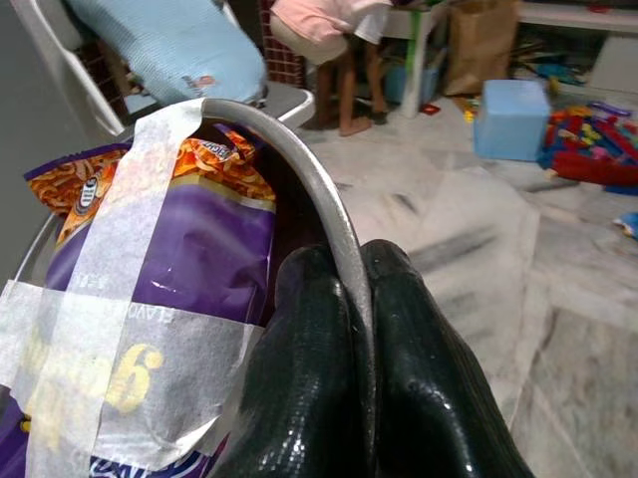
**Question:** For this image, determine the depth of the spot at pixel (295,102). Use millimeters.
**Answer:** 943 mm.

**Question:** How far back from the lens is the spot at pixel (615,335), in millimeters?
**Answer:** 926 mm.

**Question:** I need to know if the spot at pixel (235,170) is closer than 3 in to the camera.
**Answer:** Nope.

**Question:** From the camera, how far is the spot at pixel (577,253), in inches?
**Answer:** 43.4 in.

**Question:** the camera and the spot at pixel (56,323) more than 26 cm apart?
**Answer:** Nope.

